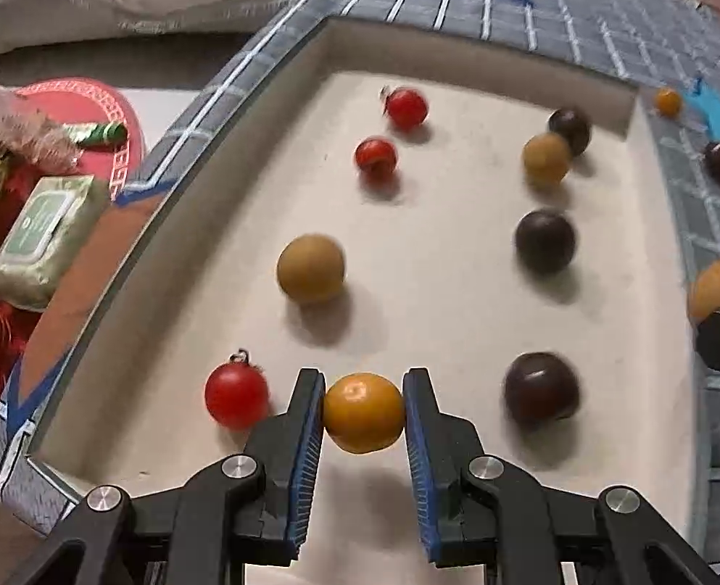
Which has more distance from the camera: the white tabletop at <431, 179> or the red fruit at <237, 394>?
That's the white tabletop.
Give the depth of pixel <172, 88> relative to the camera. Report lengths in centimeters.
115.8 centimeters, roughly.
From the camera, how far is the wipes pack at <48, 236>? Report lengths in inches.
Close to 14.4 inches.
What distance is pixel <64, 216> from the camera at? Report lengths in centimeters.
It's 38.2 centimeters away.
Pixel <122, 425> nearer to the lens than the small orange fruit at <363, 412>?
No
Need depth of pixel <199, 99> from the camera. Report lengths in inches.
The depth is 9.5 inches.
